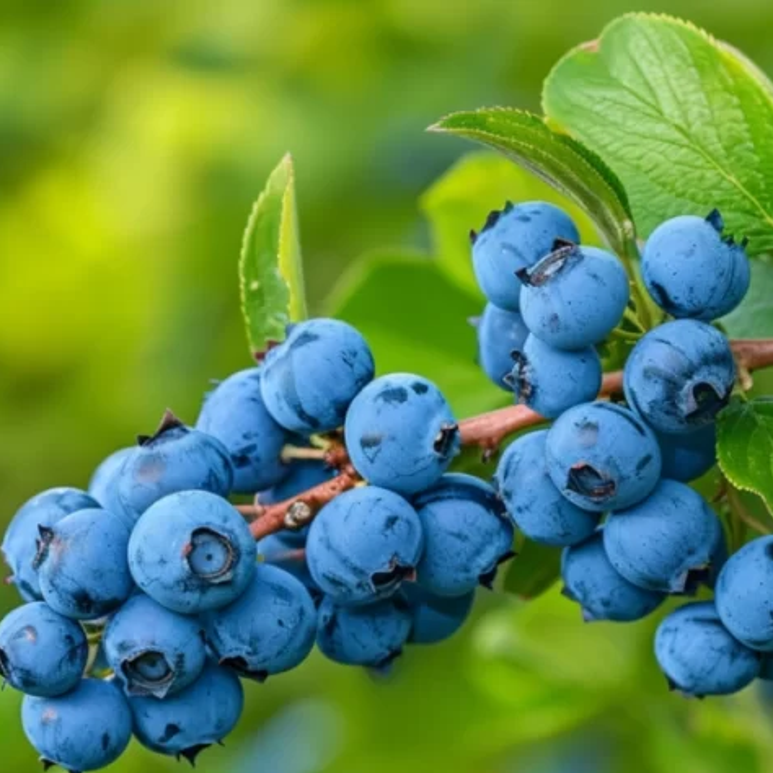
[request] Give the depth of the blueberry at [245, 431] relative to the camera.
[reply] 28.9 cm
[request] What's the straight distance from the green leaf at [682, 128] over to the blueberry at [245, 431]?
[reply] 6.1 cm
